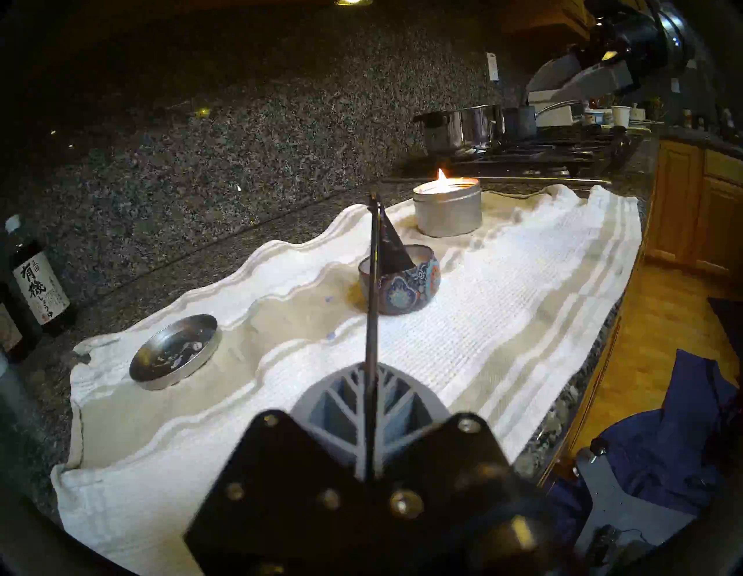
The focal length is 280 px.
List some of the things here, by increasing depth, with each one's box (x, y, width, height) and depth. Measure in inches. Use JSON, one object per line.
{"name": "colorful patterned bowl", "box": [359, 245, 82, 70], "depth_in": 7.6}
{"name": "white striped towel", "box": [52, 186, 589, 390], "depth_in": 7.6}
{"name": "round metal lid", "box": [129, 314, 92, 76], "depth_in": 8.7}
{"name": "black gas stove", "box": [399, 127, 242, 52], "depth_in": 21.3}
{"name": "stainless steel pot", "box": [413, 105, 92, 50], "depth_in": 23.6}
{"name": "white cup", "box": [612, 106, 19, 22], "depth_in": 36.6}

